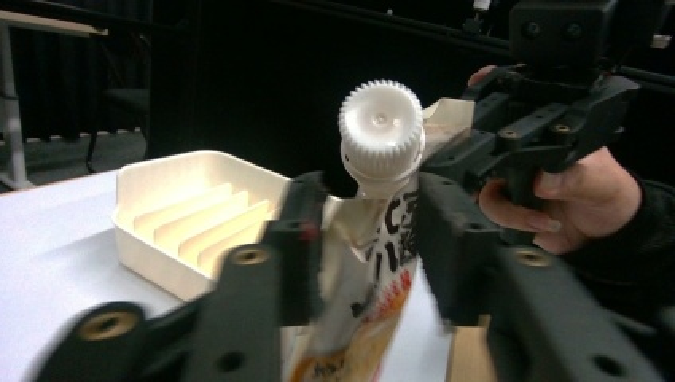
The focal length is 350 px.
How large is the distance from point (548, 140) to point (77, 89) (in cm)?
256.0

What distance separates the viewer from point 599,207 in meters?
0.200

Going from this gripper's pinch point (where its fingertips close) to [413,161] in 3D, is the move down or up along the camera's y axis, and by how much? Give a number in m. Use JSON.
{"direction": "up", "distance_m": 0.018}

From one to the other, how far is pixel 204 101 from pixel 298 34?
0.473 metres

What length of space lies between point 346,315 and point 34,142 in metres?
2.545

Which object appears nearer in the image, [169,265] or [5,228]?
[169,265]

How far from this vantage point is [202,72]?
49.74 inches

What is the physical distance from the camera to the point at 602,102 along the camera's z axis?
0.159m

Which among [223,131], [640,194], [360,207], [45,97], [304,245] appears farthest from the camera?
[45,97]

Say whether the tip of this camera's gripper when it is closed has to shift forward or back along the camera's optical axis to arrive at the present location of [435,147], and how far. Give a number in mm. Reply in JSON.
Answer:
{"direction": "forward", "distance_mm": 31}

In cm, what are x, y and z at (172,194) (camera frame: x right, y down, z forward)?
(-17.9, 0.4, 37.4)

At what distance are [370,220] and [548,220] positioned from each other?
14.2 centimetres

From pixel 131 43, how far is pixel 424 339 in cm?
185.7

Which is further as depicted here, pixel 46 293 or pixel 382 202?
pixel 46 293

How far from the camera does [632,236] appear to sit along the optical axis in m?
0.214

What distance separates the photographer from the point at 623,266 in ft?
0.740

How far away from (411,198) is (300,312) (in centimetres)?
7.3

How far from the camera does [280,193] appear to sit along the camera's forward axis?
15.30 inches

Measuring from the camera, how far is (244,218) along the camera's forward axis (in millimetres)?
344

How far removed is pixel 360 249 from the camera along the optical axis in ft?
0.433

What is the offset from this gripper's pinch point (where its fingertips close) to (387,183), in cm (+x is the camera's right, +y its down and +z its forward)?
(0.9, -1.0, 1.2)

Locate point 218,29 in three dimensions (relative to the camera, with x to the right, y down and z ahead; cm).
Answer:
(-41.1, -56.0, 118.8)

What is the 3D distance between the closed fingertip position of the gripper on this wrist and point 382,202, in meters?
0.021

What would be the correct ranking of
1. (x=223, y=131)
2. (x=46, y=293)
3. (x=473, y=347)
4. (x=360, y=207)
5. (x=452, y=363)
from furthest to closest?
1. (x=223, y=131)
2. (x=473, y=347)
3. (x=452, y=363)
4. (x=46, y=293)
5. (x=360, y=207)

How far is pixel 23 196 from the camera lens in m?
0.396

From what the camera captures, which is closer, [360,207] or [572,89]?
[360,207]

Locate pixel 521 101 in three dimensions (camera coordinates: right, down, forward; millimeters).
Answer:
(100, -49, 187)
